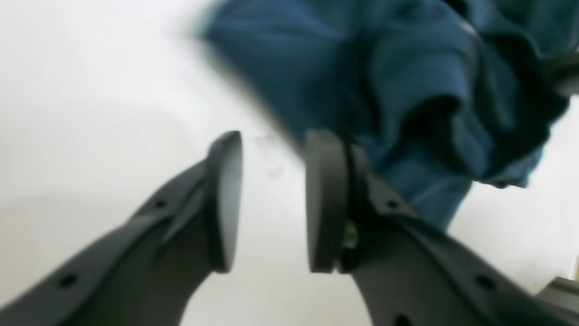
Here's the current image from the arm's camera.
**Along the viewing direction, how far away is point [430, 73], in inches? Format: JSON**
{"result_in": 6.7}

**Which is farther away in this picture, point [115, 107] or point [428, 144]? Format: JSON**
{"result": "point [428, 144]"}

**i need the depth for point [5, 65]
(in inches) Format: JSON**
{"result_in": 5.2}

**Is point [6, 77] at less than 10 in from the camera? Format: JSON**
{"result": true}

